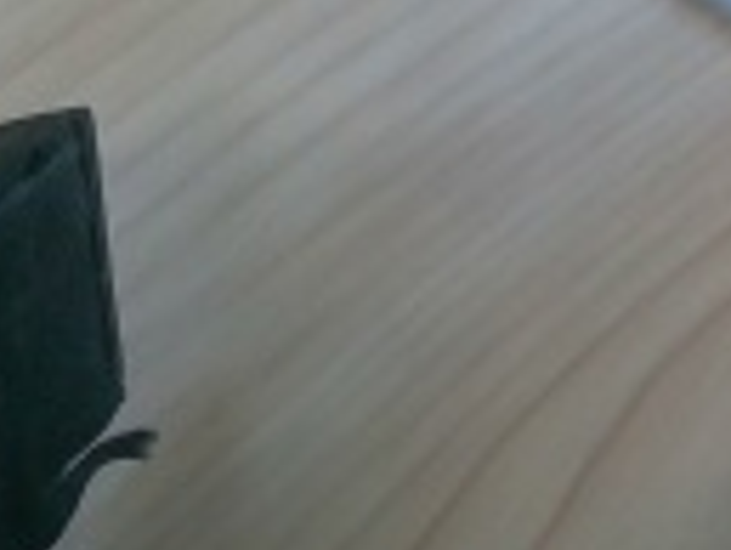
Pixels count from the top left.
How far away does the surface at x=235, y=326 sit from the point where this was shot (inches)? Digits only. 4.6
How far from the surface at x=235, y=326 is the surface at x=433, y=150 (inches)? Digits only. 1.0
Give me the depth of the surface at x=433, y=150. Answer in inches. Digits only. 4.9
What distance is the surface at x=478, y=178 from the camera at (inches)? Digits only. 4.8
What's the camera's distance to the surface at x=269, y=484 (inches)? Digits only. 4.4
Depth to the surface at x=575, y=127, please. Answer in inches. Digits only. 4.9
